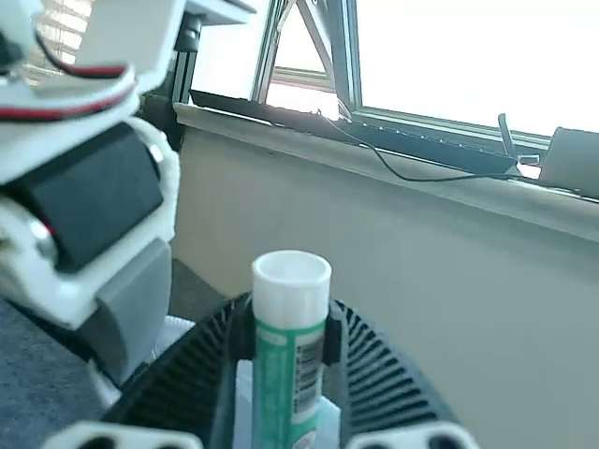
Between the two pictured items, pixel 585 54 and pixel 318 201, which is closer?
pixel 318 201

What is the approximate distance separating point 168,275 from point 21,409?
0.336m

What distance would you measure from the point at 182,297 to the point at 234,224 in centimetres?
13.1

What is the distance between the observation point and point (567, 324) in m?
0.382

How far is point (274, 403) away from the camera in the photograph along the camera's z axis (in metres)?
0.121

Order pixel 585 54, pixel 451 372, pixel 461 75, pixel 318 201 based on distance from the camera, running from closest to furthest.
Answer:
pixel 451 372 → pixel 318 201 → pixel 585 54 → pixel 461 75

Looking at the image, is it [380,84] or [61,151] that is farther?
[380,84]

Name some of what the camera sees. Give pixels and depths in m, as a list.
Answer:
- green-and-white glue stick (291, 373): 0.117 m

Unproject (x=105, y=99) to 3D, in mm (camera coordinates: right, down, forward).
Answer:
(-43, -26, 89)

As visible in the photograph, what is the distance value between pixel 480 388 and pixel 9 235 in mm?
455

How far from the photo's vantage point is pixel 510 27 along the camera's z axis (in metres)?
0.678

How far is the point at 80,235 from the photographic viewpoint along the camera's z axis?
3.30 inches

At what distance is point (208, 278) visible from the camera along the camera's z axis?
0.694m

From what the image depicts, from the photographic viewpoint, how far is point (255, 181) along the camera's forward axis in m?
0.610

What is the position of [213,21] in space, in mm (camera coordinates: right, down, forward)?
(-32, -68, 141)

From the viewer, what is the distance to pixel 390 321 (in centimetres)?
49.1

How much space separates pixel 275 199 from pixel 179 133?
0.740 feet

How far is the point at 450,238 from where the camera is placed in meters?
0.440
